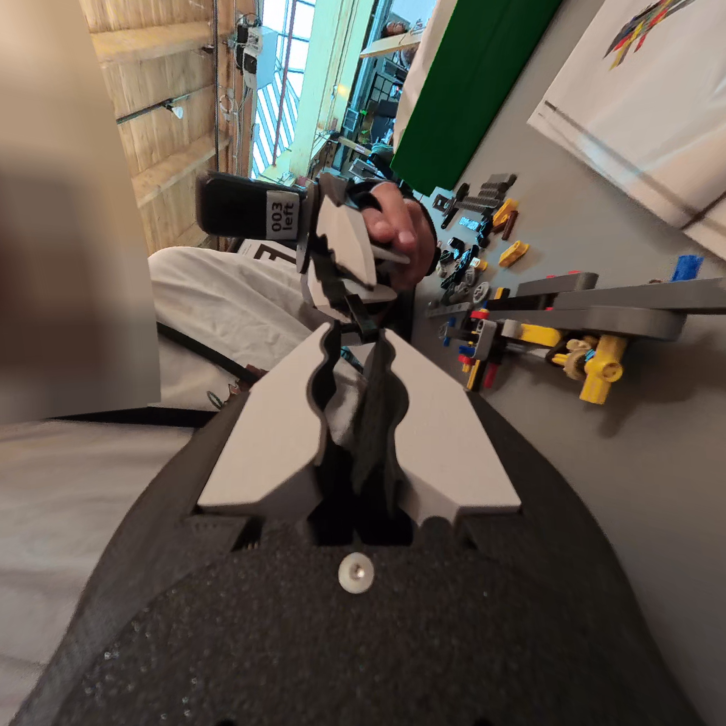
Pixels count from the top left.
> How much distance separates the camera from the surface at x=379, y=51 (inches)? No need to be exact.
about 42 in
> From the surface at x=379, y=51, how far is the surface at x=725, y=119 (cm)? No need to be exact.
about 138 cm
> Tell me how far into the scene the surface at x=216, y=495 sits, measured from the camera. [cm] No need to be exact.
about 7 cm
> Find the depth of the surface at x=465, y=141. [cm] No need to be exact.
about 42 cm
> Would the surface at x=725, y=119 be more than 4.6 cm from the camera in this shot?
yes
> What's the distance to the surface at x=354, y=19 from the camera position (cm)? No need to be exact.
about 482 cm
